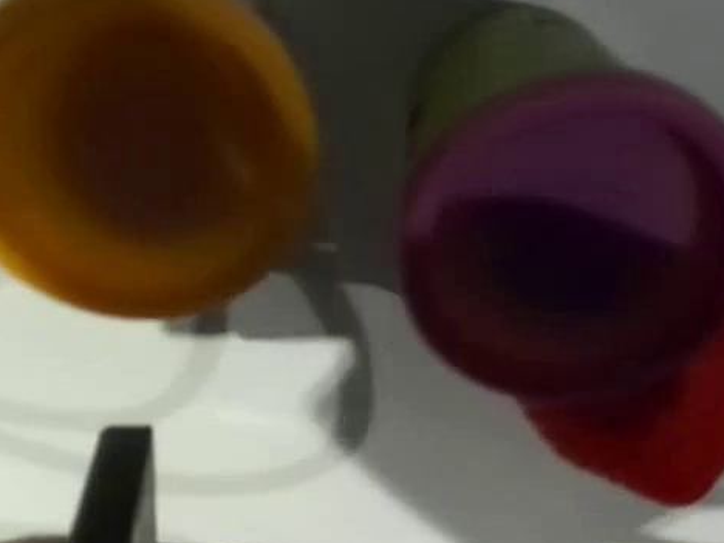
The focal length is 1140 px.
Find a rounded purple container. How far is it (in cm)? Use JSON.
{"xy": [585, 201], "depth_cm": 15.2}
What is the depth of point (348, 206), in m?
0.217
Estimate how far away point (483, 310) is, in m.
0.160
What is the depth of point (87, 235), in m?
0.162
